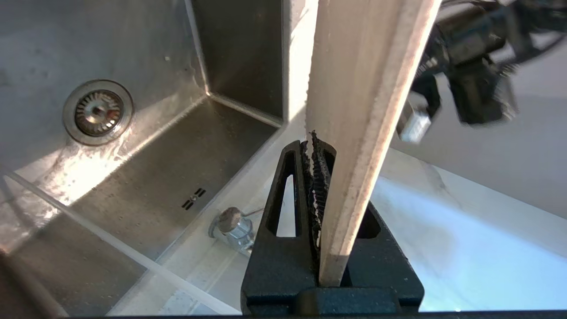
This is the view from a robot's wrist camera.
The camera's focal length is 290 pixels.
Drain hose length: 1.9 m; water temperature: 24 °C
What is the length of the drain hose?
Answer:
The drain hose is 1.9 m long.
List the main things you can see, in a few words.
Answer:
Metal sink, drain, faucet, board, black gripper, countertop
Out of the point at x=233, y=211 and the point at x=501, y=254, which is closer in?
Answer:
the point at x=233, y=211
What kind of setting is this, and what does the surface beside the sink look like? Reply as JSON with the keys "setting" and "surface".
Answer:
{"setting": "sink area", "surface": "white or light-coloured countertop"}
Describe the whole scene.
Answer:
A black gripper is holding a pale board with a rough edge beside a stainless steel sink. The sink has a round drain, and a metal faucet is mounted on the light counter next to it. Part of a dark, blurry device shows in the background at the upper right.
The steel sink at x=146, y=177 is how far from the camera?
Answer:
21.0 in
